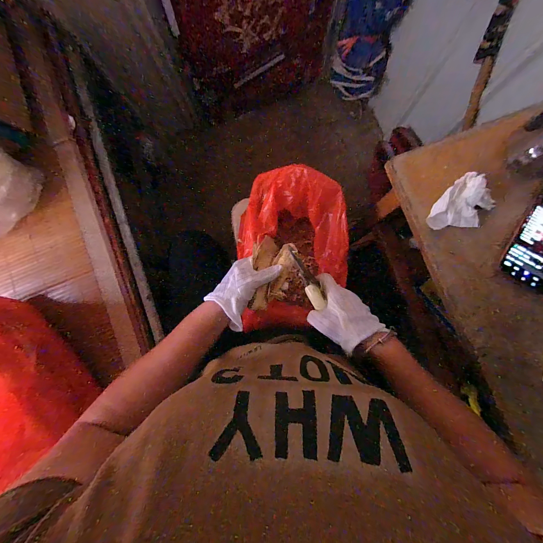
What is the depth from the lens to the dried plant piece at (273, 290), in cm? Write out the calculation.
Opposite edges: (267, 236), (260, 310)
Real span across the view ~ 12.6 cm
Span in pixels = sqrt((267 - 260)**2 + (310 - 236)**2) = 74 px
Focal length ~ 260 px
Depth = focal length * real span / span in pixels = 260 * 12.6 / 74 = 44.3 cm
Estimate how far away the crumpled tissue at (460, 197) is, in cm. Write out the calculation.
Opposite edges: (484, 174), (433, 230)
Real span across the view ~ 11.0 cm
Span in pixels = sqrt((484 - 433)**2 + (230 - 174)**2) = 76 px
Depth = focal length * real span / span in pixels = 260 * 11.0 / 76 = 37.6 cm
